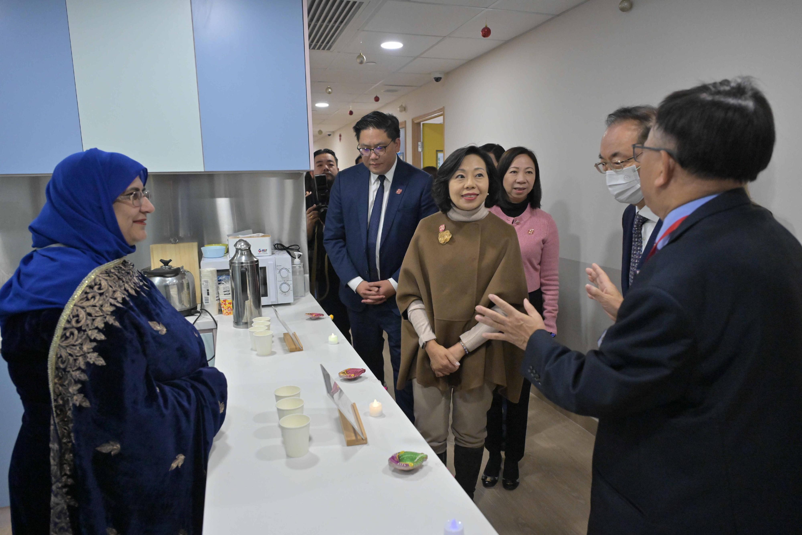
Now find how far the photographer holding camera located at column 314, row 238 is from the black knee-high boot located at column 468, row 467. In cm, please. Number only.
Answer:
164
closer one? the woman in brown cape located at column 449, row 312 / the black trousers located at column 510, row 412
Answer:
woman in brown cape
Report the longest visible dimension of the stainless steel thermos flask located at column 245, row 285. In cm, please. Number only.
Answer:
38
